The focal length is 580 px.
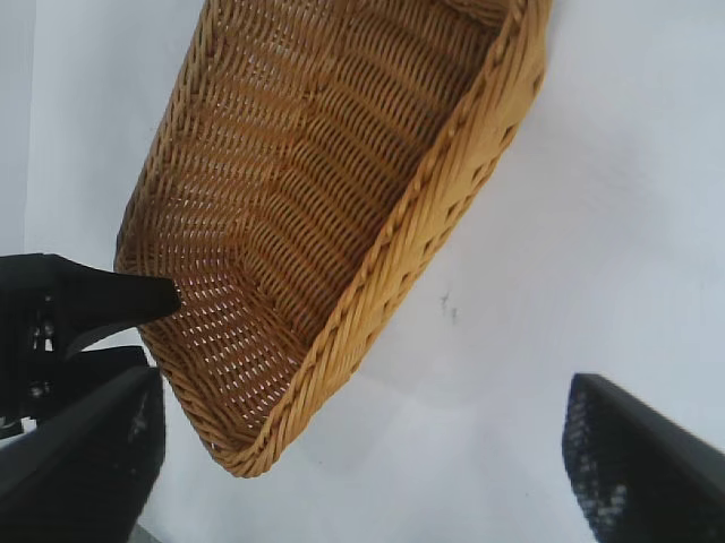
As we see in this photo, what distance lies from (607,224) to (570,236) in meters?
0.02

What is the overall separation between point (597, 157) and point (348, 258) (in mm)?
147

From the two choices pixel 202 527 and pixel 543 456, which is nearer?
pixel 543 456

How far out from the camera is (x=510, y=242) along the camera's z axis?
0.949ft

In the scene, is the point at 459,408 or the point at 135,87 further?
the point at 135,87

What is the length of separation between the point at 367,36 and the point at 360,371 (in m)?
0.20

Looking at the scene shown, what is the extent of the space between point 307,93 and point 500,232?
15.4 cm

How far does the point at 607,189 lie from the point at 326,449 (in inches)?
8.67

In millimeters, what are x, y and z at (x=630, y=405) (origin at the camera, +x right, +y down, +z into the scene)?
(47, 26, 103)

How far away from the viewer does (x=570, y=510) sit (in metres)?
0.27

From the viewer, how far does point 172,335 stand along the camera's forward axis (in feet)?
1.10

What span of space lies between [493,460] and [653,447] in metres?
0.21

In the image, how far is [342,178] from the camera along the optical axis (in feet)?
1.15

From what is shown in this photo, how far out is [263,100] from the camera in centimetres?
35.1

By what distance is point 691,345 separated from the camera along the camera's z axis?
0.789ft

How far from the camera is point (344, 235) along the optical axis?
0.35m

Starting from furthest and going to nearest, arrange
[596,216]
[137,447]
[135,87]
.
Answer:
[135,87] → [596,216] → [137,447]

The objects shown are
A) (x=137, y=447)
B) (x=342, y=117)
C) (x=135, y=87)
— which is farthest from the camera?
(x=135, y=87)

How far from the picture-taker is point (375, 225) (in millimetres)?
333

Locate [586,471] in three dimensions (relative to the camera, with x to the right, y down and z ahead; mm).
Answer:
(43, 41, 113)

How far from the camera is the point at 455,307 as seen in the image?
306 mm

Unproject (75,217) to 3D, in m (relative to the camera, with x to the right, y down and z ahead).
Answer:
(-0.278, -0.039, 0.559)

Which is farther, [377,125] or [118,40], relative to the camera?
[118,40]
